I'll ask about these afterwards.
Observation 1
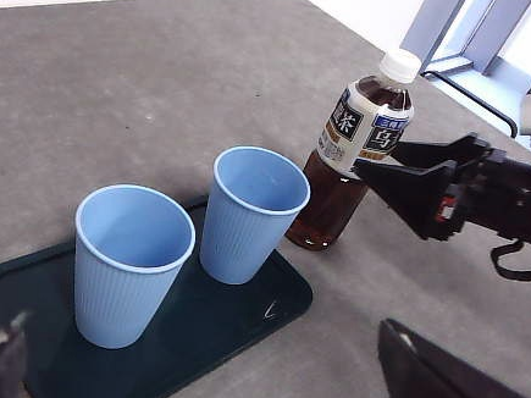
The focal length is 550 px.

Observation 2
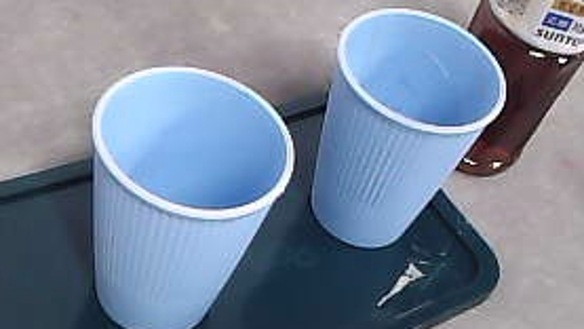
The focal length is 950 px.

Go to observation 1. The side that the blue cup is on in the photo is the left.
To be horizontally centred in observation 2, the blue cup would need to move left.
